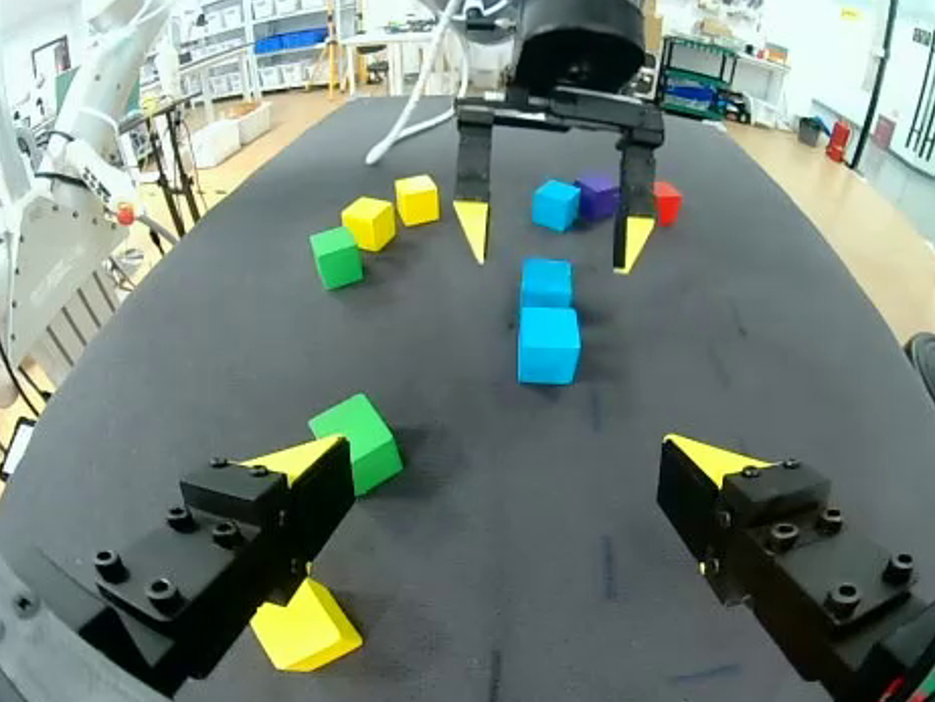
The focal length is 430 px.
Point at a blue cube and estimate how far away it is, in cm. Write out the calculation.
Location: (551, 328)
Endpoints: (549, 308), (549, 383)
Apparent span = 383 - 308 = 75 px
Physical span: about 4.1 cm
Distance = focal length * physical span / apparent span = 430 * 4.1 / 75 = 23.5 cm
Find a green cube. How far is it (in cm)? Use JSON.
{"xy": [375, 458], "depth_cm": 16.4}
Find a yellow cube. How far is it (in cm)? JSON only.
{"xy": [371, 217], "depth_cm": 30.3}
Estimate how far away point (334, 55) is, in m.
3.475
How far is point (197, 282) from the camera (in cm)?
27.5
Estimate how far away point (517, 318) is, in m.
0.272
